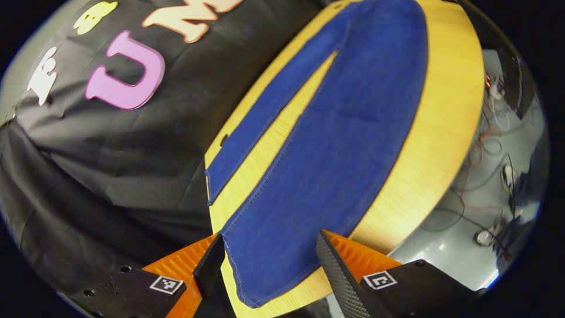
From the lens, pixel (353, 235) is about 6.6 inches away.
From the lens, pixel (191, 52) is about 19.6 inches away.
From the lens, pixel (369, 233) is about 6.2 inches away.
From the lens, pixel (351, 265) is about 3.6 inches away.
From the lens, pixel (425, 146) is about 5.9 inches away.
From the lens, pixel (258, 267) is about 9.2 inches away.
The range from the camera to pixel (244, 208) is 13.3 inches.
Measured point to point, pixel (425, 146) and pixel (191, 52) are 27.7 inches apart.
